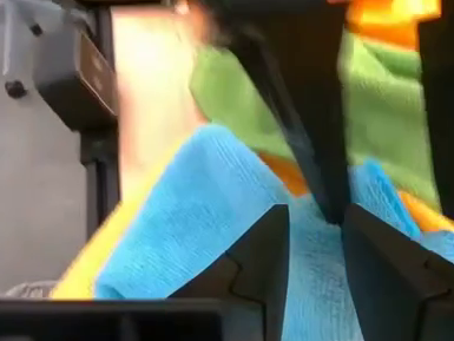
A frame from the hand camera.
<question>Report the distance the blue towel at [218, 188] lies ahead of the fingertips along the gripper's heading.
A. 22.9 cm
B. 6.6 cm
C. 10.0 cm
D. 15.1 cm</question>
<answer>B.</answer>
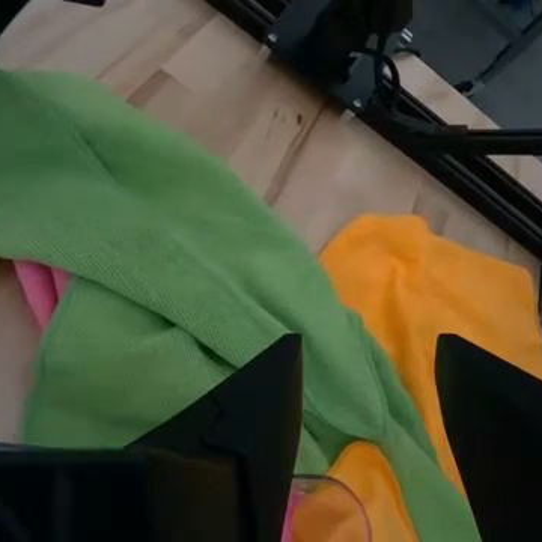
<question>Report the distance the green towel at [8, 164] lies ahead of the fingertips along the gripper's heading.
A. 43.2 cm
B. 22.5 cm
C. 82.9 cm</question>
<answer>B.</answer>
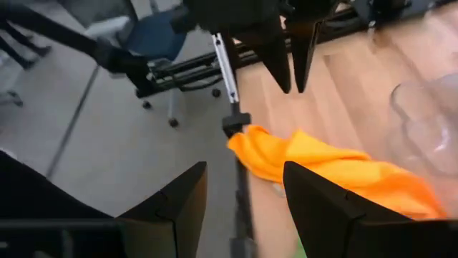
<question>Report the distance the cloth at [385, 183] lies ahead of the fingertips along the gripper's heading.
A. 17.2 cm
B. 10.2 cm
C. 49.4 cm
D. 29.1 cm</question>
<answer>A.</answer>
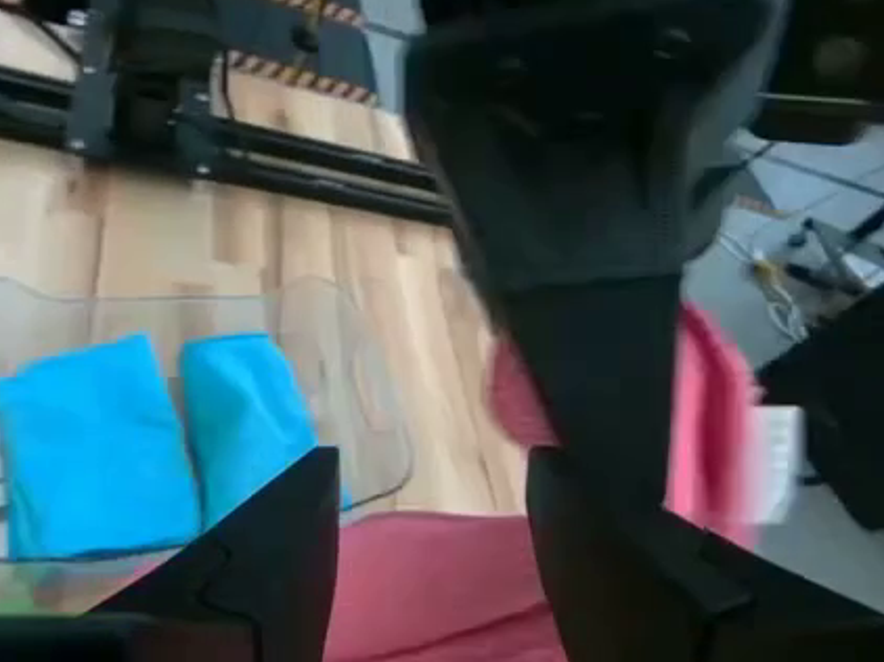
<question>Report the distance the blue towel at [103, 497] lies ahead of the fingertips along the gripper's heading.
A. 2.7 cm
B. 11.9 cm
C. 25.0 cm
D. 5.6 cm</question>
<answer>C.</answer>
